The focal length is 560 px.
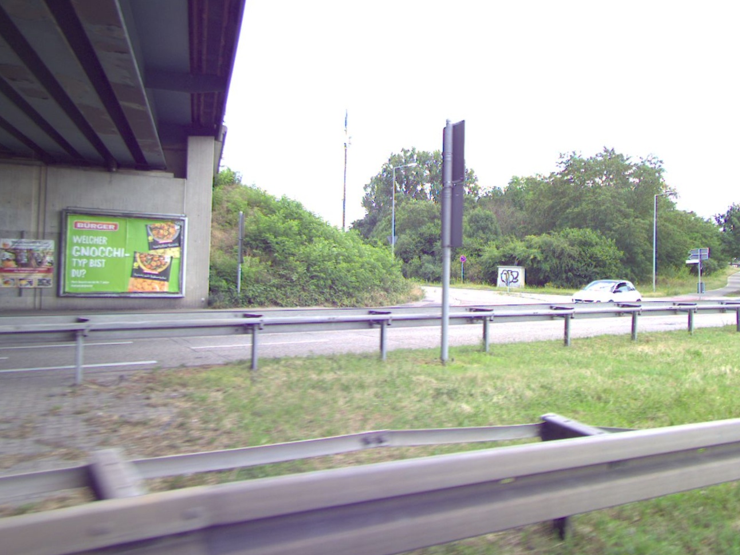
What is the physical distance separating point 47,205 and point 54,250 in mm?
1405

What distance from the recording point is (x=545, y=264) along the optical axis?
51.9 metres

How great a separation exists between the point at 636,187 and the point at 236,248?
50.2m

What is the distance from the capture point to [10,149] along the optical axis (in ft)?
60.8

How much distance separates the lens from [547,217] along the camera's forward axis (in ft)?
213

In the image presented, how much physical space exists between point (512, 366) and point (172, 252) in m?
15.0

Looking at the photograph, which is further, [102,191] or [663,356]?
[102,191]

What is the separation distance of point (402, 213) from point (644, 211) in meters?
27.0

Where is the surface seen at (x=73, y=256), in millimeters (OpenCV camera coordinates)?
(-9727, -656, 18651)

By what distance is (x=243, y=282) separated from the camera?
22142 mm

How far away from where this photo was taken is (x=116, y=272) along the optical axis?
19.2 metres

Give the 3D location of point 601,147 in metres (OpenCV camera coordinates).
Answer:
(27.36, -14.81, 65.66)

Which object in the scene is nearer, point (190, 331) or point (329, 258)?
point (190, 331)

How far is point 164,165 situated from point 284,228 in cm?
639

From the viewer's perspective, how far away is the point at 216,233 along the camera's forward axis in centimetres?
2552

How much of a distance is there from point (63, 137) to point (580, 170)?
5664 cm

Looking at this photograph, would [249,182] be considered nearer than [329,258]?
No

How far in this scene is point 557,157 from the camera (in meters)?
66.0

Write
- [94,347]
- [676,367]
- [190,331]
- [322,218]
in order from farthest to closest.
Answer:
[322,218] → [94,347] → [676,367] → [190,331]

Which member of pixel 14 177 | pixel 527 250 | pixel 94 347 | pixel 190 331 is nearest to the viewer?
pixel 190 331

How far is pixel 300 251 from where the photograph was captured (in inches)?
964

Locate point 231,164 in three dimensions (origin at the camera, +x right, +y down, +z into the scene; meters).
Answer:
(-8.15, -6.44, 33.18)

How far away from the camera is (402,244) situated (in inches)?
2534
